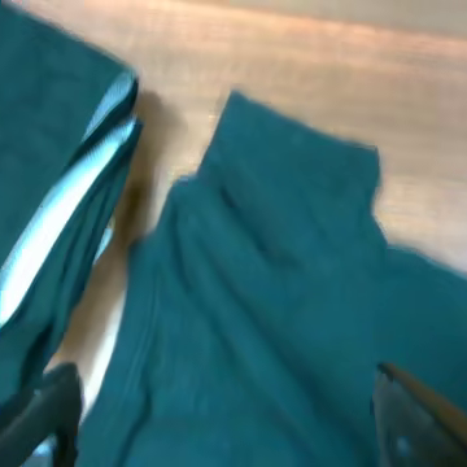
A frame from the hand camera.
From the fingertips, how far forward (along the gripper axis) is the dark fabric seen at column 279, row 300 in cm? Around 18.4 cm forward.
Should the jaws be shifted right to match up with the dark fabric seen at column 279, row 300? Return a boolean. True
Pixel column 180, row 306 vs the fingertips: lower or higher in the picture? Pixel column 180, row 306 is higher in the picture.
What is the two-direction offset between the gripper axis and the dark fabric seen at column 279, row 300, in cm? You'd move 3.6 cm right and 10.6 cm down.
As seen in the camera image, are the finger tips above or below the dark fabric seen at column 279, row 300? In the camera image, the finger tips are below the dark fabric seen at column 279, row 300.
